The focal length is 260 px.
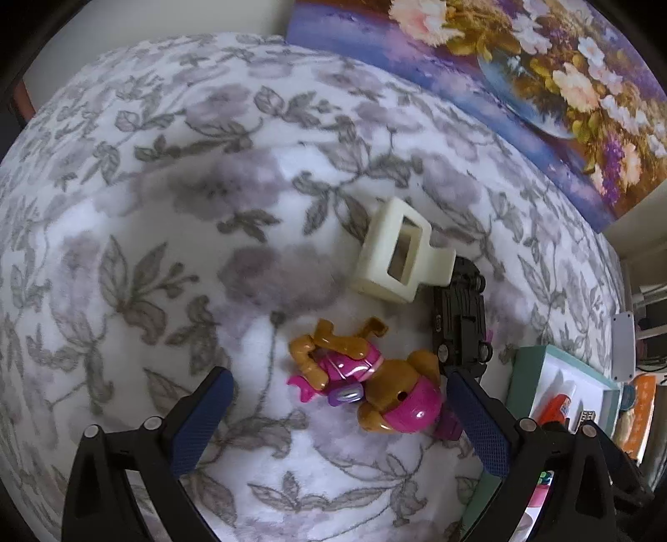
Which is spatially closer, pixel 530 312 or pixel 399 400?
pixel 399 400

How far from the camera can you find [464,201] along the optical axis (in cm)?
18.0

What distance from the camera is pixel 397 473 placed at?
0.13 metres

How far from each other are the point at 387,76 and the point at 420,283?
0.26 m

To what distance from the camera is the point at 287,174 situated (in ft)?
0.50

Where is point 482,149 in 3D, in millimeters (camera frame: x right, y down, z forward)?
(158, -157, 215)

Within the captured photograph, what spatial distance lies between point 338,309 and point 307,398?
0.05 m

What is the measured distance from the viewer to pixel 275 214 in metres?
0.15

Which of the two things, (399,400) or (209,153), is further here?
(209,153)

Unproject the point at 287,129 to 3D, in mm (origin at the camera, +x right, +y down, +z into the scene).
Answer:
(-38, -125, 164)

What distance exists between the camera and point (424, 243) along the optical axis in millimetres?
138

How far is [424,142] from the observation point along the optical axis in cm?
19.2

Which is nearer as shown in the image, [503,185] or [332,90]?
[332,90]

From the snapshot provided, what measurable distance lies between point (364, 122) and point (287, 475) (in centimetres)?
26.1

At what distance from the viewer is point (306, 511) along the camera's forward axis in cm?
11.0

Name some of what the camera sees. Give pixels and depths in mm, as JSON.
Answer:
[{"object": "black toy car", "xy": [459, 325], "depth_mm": 130}, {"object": "floral blanket", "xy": [167, 208], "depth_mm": 132}]

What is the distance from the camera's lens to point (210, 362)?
0.395 ft

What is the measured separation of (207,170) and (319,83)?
0.15 m
